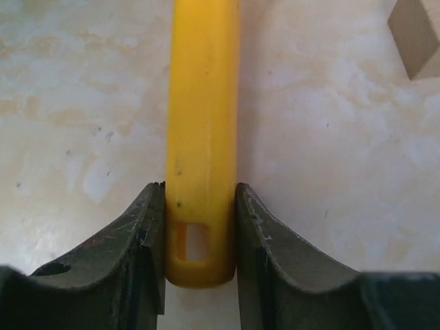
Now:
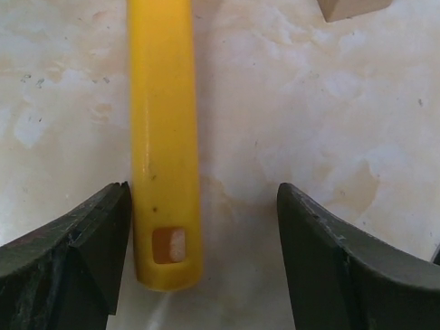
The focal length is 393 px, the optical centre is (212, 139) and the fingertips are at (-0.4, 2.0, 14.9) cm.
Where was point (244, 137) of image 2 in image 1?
[314, 206]
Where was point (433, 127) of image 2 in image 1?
out of view
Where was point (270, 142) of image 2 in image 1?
[342, 213]
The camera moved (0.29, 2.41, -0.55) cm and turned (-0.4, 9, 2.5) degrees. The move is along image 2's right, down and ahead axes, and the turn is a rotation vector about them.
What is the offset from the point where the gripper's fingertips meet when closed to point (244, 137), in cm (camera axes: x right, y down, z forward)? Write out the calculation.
Match in image 1: (314, 206)
Lens distortion: small
Without the rotation = (314, 206) rotated by (0.4, -9, -2.5) degrees = (253, 198)
Shift in y = 198 - 137 = 61 px
Pixels from centre = 198 - 139 = 59 px
Depth = (focal length * move down - pixels from centre * move ahead) / shift = (393 * 2.41 - 59 * (-0.55)) / 61 = (947.13 - (-32.45)) / 61 = 979.58 / 61 = 16.1 cm
Right of the camera = (x - centre x) * depth / focal length = (244 - 212) * 16.1 / 393 = 1.3 cm
Down from the camera = (y - centre y) * depth / focal length = (137 - 139) * 16.1 / 393 = -0.1 cm
From the fingertips = (right, down, depth) - fingertips = (1.3, -0.1, 16.1) - (-0.4, 2.0, 14.9) = (1.7, -2.1, 1.2) cm
Between the fingers? no
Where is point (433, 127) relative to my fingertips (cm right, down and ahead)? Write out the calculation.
Match in image 1: out of view, so can't triangulate
Depth by eye ~ 16.0 cm
Right of the camera = (x - centre x) * depth / focal length = (433 - 212) * 16.0 / 393 = 9.0 cm
Down from the camera = (y - centre y) * depth / focal length = (127 - 139) * 16.0 / 393 = -0.5 cm
From the fingertips = (right, down, depth) - fingertips = (9.0, -0.5, 16.0) - (-0.4, 2.0, 14.9) = (9.4, -2.5, 1.1) cm
Between the fingers? no
